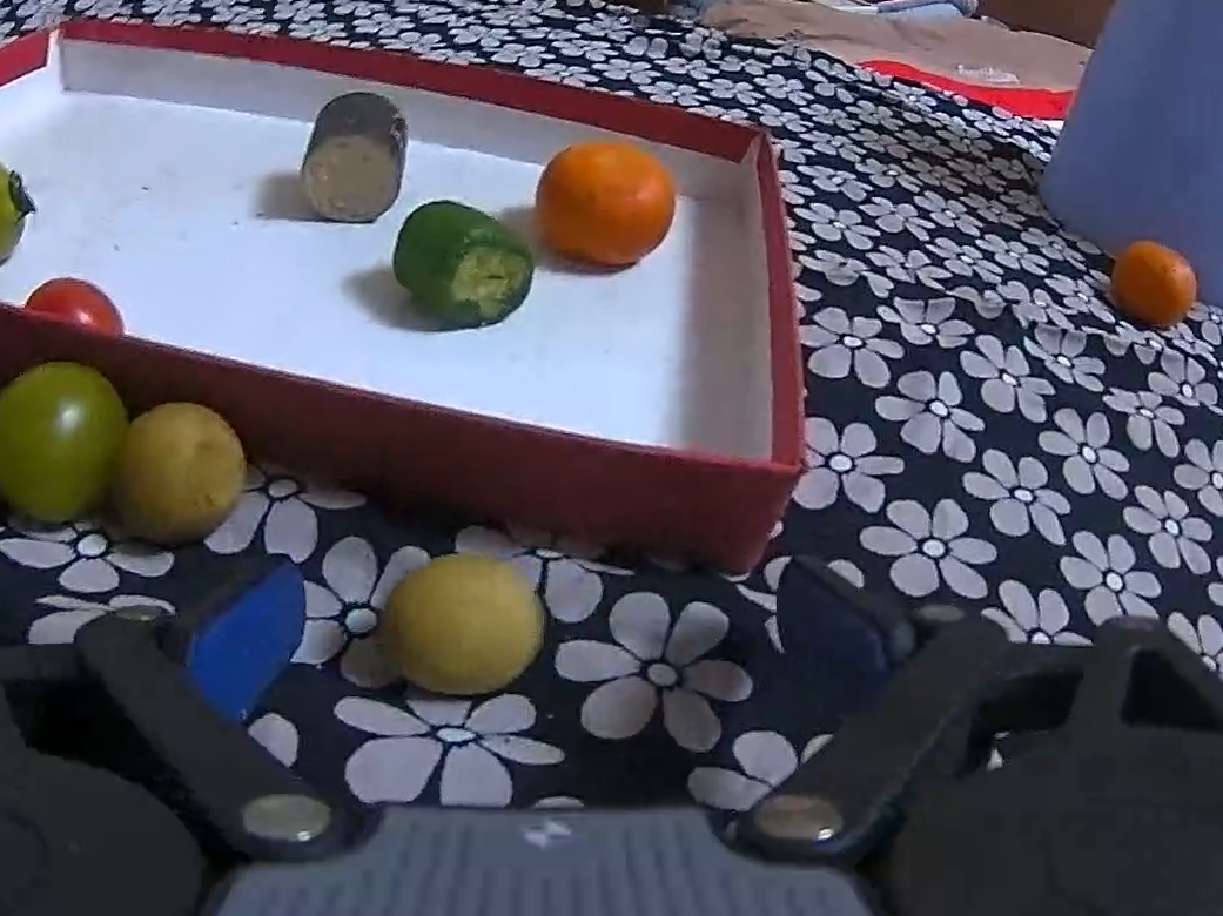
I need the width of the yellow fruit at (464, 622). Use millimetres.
29mm
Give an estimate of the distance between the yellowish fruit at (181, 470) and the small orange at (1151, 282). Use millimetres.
389mm
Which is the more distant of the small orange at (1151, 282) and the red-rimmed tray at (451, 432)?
the small orange
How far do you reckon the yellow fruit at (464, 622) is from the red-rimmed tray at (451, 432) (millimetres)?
42mm
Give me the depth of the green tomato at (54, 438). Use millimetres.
159mm
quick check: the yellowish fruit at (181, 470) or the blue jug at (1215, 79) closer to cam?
the yellowish fruit
